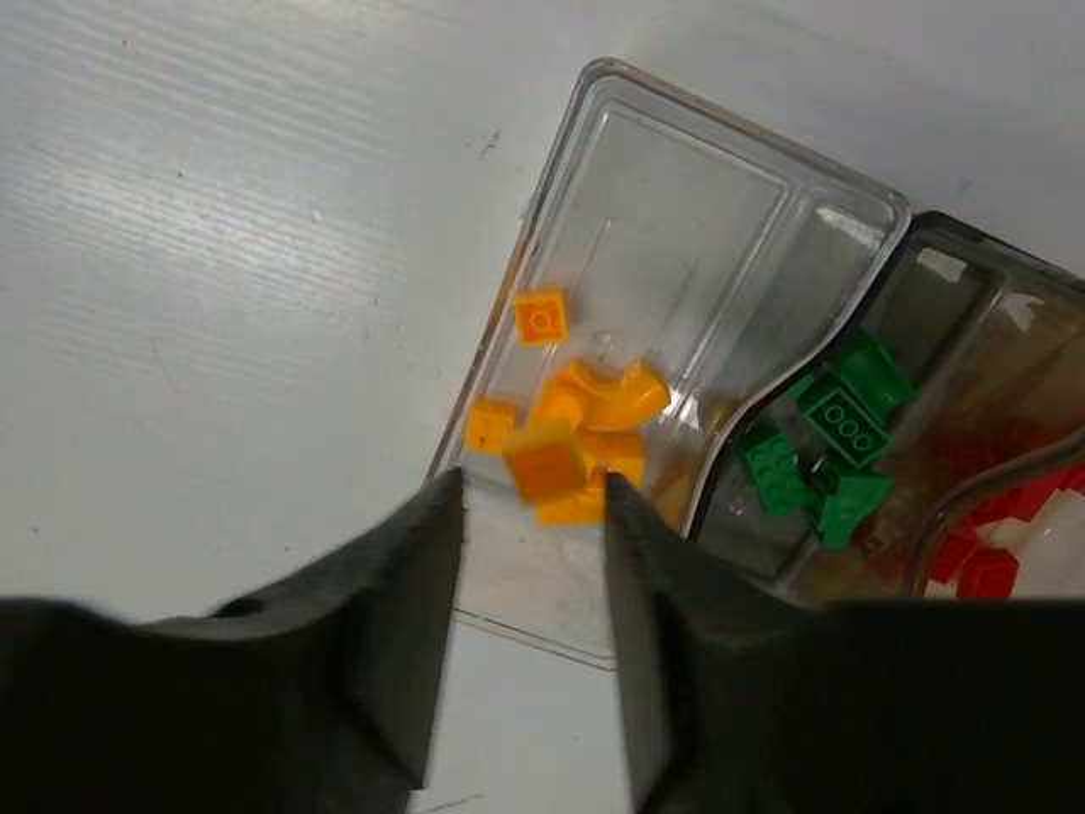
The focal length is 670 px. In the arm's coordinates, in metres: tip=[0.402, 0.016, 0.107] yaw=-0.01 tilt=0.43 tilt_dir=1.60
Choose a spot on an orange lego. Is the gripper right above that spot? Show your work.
Orange lego: at (536, 309)
Going straight down, the gripper lands at: (548, 342)
Gap right in the image ≈ -0.003 m
Gap up in the image ≈ 0.015 m
Image right, in the arm's axes = (cos(yaw), sin(yaw)) = (cos(-0.01), sin(-0.01)) = (1.000, -0.010)
Image up, in the arm's axes = (-sin(yaw), cos(yaw)) = (0.010, 1.000)
Move = gap right × image right + gap up × image up = -0.003 × (1.000, -0.010) + 0.015 × (0.010, 1.000) = (-0.003, 0.015) m
Goal = tip + move = (0.402, 0.016) + (-0.003, 0.015) = (0.399, 0.031) m
Length of the move = √((-0.003)² + 0.015²) = 0.015 m
Lined up (within 0.02 m)? 0.015 < 0.02, so yes
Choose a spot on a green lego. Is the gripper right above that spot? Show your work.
Green lego: at (767, 457)
Going straight down, the gripper lands at: (548, 342)
Gap right in the image ≈ 0.077 m
Gap up in the image ≈ -0.038 m
Image right, in the arm's axes = (cos(yaw), sin(yaw)) = (cos(-0.01), sin(-0.01)) = (1.000, -0.010)
Image up, in the arm's axes = (-sin(yaw), cos(yaw)) = (0.010, 1.000)
Move = gap right × image right + gap up × image up = 0.077 × (1.000, -0.010) + (-0.038) × (0.010, 1.000) = (0.077, -0.039) m
Goal = tip + move = (0.402, 0.016) + (0.077, -0.039) = (0.479, -0.023) m
Length of the move = √(0.077² + (-0.039)²) = 0.086 m
Lined up (within 0.02 m)? 0.086 ≥ 0.02, so no
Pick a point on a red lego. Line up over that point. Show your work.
Red lego: at (989, 575)
Going straight down, the gripper lands at: (548, 342)
Gap right in the image ≈ 0.173 m
Gap up in the image ≈ -0.094 m
Image right, in the arm's axes = (cos(yaw), sin(yaw)) = (cos(-0.01), sin(-0.01)) = (1.000, -0.010)
Image up, in the arm's axes = (-sin(yaw), cos(yaw)) = (0.010, 1.000)
Move = gap right × image right + gap up × image up = 0.173 × (1.000, -0.010) + (-0.094) × (0.010, 1.000) = (0.172, -0.096) m
Goal = tip + move = (0.402, 0.016) + (0.172, -0.096) = (0.574, -0.080) m
Length of the move = √(0.172² + (-0.096)²) = 0.197 m
Lined up before moving (within 0.02 m)? 0.197 ≥ 0.02, so no
